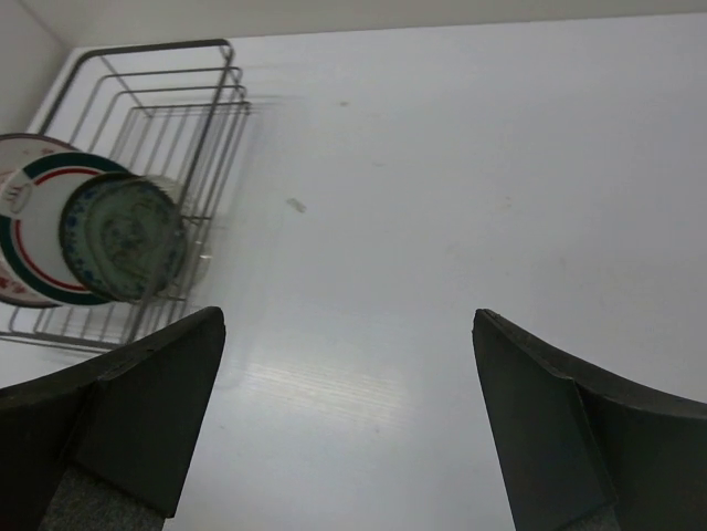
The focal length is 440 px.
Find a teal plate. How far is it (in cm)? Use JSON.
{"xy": [114, 229], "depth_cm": 49.3}
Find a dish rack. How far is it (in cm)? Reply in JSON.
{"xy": [162, 110], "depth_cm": 68.4}
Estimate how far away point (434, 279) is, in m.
0.477
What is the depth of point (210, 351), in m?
0.137
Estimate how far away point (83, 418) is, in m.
0.076
